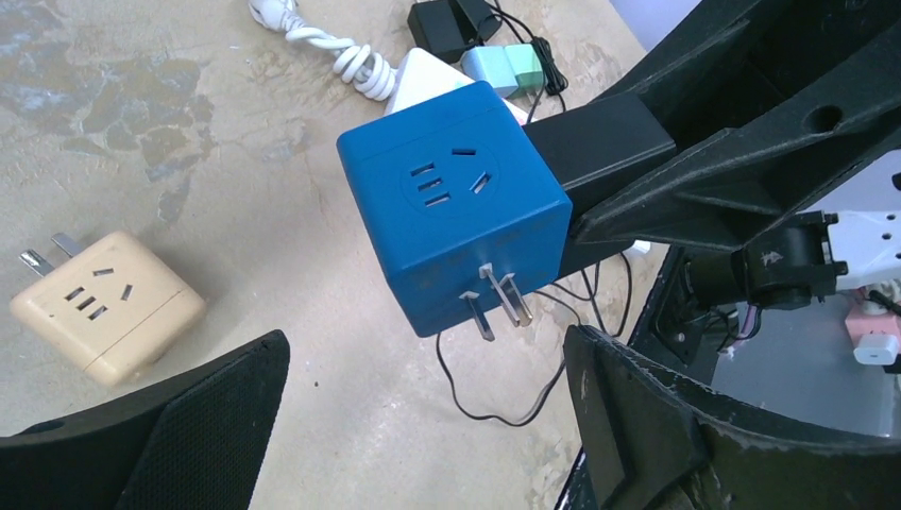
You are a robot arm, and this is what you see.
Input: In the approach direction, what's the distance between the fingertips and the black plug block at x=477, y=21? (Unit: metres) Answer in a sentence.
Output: To be level with the black plug block at x=477, y=21, the gripper must still advance 0.369 m.
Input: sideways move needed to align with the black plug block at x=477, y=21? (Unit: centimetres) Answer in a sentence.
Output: Seen from the wrist camera, the black plug block at x=477, y=21 is offset from the fingertips by 2.8 cm to the right.
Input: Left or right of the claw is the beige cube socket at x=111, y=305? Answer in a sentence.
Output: The lateral correction needed for the beige cube socket at x=111, y=305 is to the left.
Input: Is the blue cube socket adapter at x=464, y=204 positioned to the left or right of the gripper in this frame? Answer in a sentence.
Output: The lateral correction needed for the blue cube socket adapter at x=464, y=204 is to the right.
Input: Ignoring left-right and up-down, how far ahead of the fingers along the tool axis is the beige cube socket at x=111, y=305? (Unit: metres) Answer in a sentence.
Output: Depth-wise, along the approach, the beige cube socket at x=111, y=305 lies in front of the fingers by 0.045 m.
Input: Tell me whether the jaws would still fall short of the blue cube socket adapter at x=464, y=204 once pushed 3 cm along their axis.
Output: no
